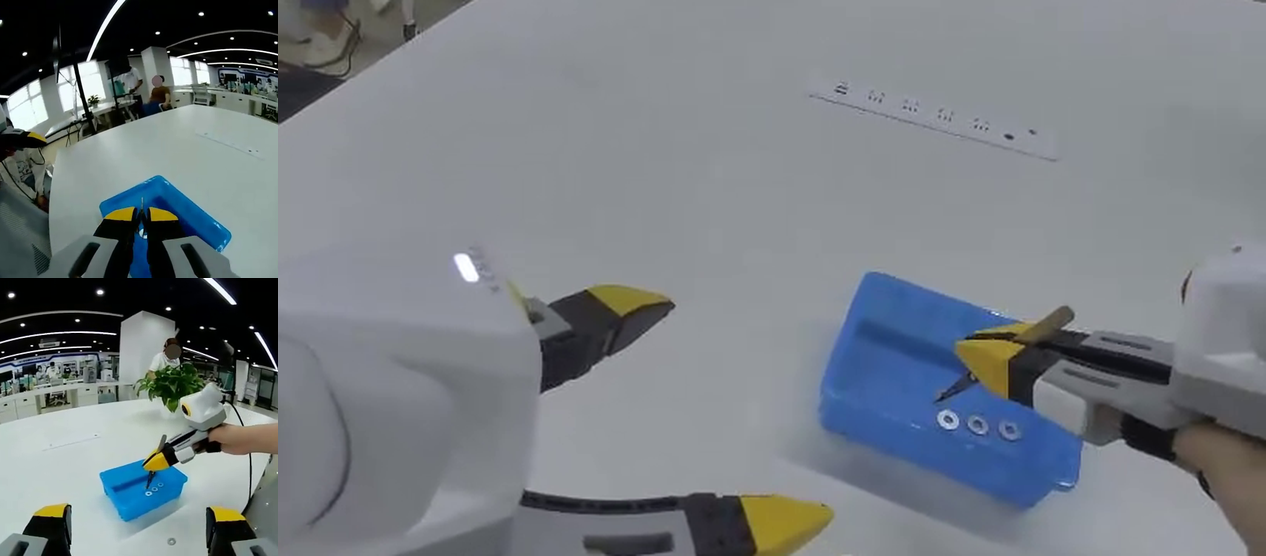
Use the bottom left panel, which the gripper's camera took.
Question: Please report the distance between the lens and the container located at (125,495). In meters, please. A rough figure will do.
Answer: 0.32

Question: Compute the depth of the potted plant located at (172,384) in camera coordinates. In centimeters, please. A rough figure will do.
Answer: 74

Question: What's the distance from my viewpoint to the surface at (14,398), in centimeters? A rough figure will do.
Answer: 192

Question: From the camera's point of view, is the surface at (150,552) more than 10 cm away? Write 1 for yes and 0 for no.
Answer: 1

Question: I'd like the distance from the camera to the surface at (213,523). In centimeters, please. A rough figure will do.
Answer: 7

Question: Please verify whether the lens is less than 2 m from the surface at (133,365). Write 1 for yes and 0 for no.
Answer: 0

